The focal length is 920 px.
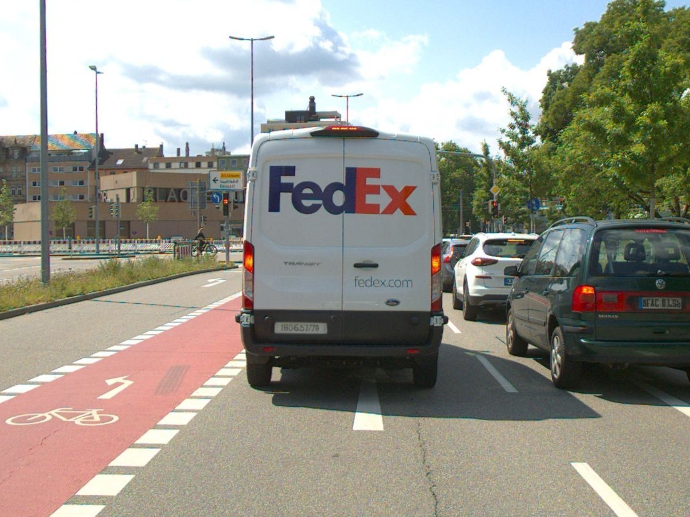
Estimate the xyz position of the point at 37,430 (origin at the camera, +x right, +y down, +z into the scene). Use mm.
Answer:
(-2445, 1302, 7445)

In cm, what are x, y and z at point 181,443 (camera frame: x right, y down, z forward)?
(-122, 133, 700)

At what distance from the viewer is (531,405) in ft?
28.7

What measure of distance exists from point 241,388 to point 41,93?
594 inches

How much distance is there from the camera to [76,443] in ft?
22.9

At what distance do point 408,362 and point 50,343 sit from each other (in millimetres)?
6132

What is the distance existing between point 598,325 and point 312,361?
291 cm

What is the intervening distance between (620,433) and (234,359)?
576cm

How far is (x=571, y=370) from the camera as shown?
9.39 metres

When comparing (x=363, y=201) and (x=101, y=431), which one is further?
(x=363, y=201)

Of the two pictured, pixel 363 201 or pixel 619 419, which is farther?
pixel 363 201

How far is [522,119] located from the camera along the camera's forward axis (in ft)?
104

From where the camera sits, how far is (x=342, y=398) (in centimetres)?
908

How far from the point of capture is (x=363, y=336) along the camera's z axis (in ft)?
28.4

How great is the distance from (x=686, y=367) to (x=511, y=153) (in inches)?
872

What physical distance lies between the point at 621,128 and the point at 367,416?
1121 centimetres

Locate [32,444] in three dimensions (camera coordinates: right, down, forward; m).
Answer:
(-2.32, 1.32, 6.95)

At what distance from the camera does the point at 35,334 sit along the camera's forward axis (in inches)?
576

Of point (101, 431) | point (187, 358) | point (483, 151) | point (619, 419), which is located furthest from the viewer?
point (483, 151)

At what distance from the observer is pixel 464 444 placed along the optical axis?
7.02 m

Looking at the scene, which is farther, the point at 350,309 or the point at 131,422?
the point at 350,309

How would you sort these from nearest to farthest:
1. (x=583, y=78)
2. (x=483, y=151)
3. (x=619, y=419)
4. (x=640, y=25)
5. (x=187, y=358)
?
(x=619, y=419) → (x=187, y=358) → (x=640, y=25) → (x=483, y=151) → (x=583, y=78)

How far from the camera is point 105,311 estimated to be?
62.5ft
